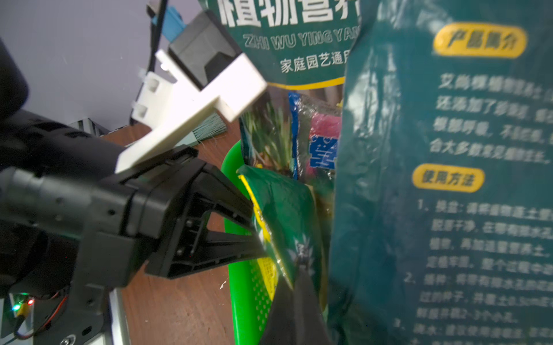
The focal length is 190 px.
Question: How far into the scene is the point at (x=219, y=297), counting from the camera, in centimeters?
Answer: 25.2 cm

Question: From where the camera sits, does the point at (x=450, y=218) lie nearer than the point at (x=195, y=212)? Reply YES or NO.
Answer: YES

Question: Work out how far the point at (x=195, y=212) is from the point at (x=459, y=274). Answer in centimeters.
Answer: 14.5 cm

Question: How much is the distance from the point at (x=465, y=234) to the point at (x=67, y=47), in centimeters?
Answer: 56.9 cm

Question: In terms of distance from the camera, by what margin does the point at (x=67, y=47) exceed the point at (x=504, y=245), in centimeters?
Answer: 25.6 cm

